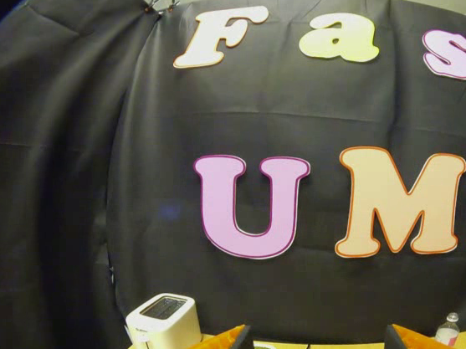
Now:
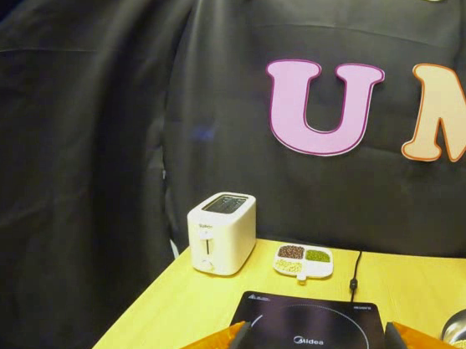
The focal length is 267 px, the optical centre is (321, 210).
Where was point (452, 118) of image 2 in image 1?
[388, 206]
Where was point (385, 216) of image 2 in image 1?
[328, 311]
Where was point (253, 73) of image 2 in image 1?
[184, 168]
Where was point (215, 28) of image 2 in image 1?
[148, 117]
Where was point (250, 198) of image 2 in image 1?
[189, 300]
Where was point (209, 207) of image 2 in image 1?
[148, 311]
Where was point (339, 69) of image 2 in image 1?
[263, 165]
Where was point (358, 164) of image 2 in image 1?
[293, 264]
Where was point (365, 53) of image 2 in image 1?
[291, 139]
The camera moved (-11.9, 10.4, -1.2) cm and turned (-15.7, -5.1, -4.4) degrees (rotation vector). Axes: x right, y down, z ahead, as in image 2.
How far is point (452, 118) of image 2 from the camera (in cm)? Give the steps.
Same point in image 1: (388, 206)
Lens distortion: too large to triangulate
Estimated depth ≈ 61.9 cm
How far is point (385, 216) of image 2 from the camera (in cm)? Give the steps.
Same point in image 1: (328, 311)
Lens distortion: too large to triangulate
Estimated depth ≈ 75.7 cm
